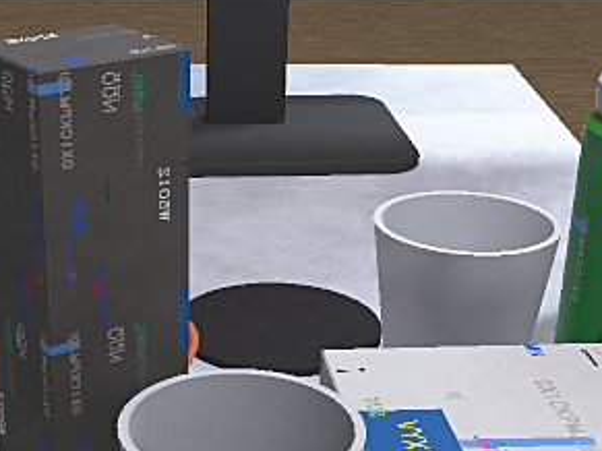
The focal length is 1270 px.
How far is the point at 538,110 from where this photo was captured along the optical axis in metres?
1.01

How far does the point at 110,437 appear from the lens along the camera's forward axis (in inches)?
14.89

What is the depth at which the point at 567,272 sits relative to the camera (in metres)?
0.57

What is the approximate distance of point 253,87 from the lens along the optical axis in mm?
913

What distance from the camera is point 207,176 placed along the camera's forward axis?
837mm

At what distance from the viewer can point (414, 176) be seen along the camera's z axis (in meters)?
0.85

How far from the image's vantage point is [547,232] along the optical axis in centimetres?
53.4
